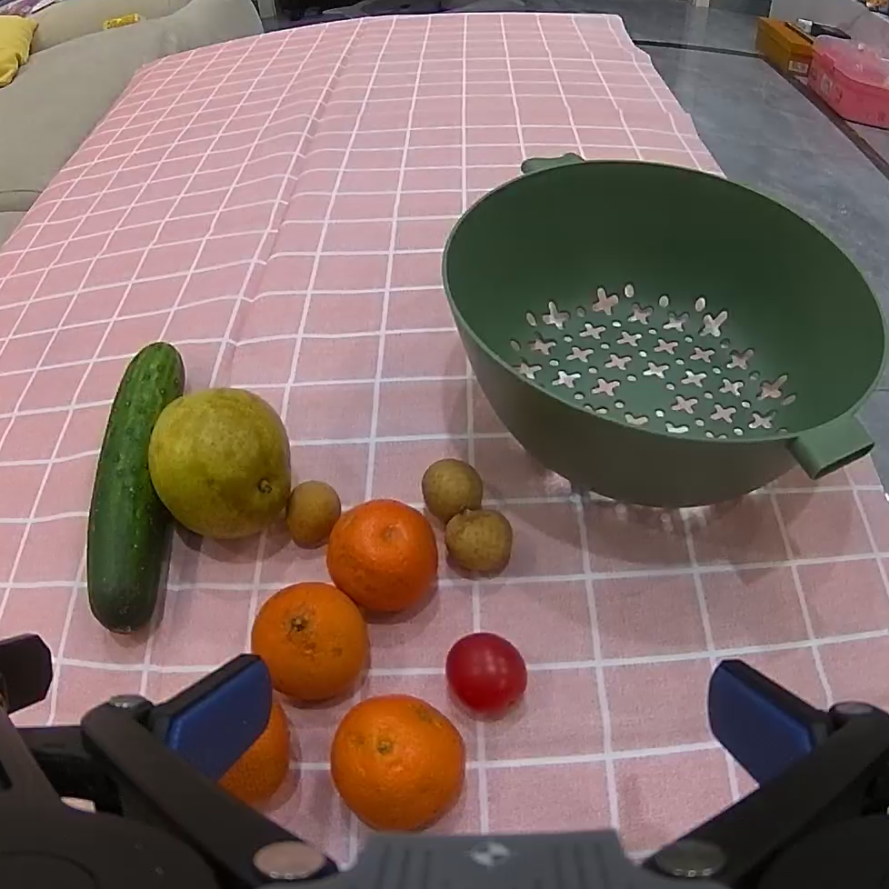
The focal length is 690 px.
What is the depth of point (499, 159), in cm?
48.3
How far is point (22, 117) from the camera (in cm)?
64.6
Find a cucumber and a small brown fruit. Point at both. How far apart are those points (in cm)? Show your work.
Cucumber: at (130, 527), depth ≈ 25.7 cm
Small brown fruit: at (479, 535), depth ≈ 26.6 cm
Gap across the image ≈ 14.6 cm
Depth gap = 26.6 - 25.7 = 0.9 cm
Straight-line distance = √(gap across the image² + depth gap²) = √(14.6² + 0.9²) = 14.6 cm
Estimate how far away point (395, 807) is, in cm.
20.2
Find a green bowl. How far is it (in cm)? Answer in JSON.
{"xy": [665, 334], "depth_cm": 36.4}
